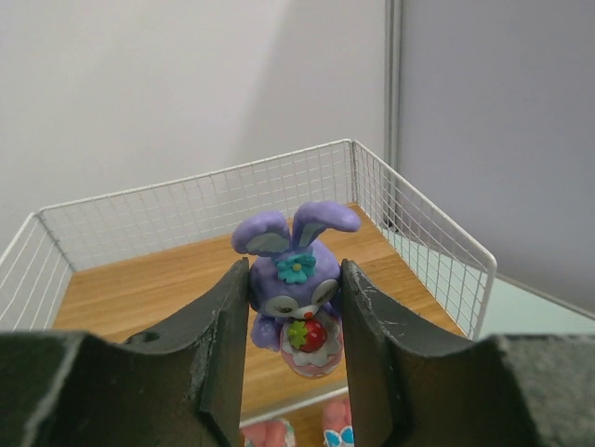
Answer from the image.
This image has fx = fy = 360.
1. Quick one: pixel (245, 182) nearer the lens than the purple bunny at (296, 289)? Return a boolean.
False
